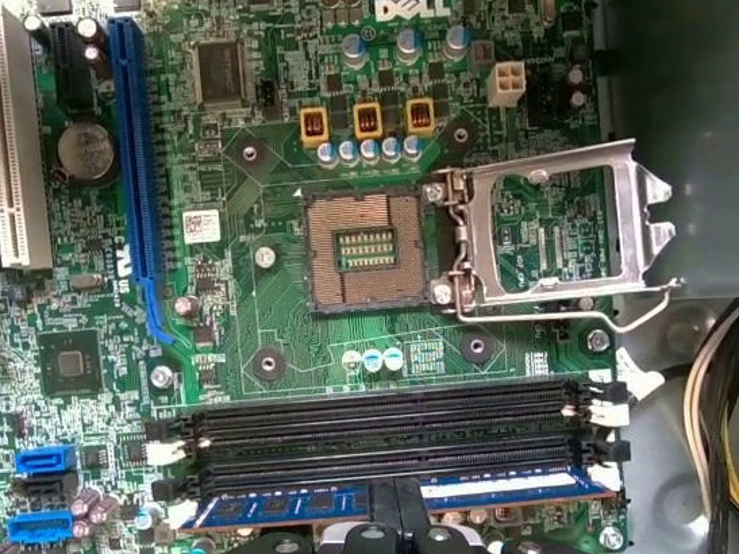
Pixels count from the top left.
**Question:** Can you tell how far the ram is from the camera? [mm] Number only.
**Answer:** 175

**Question:** How wide is the empty processor socket from the gripper's point of view? [mm] Number only.
**Answer:** 39

**Question:** Tell me the distance from the viewpoint to the end clips. [mm] Number only.
**Answer:** 173

**Question:** Could you work out the distance between the empty processor socket located at (362,249) and the end clips located at (604,477)? [mm] Number only.
**Answer:** 111

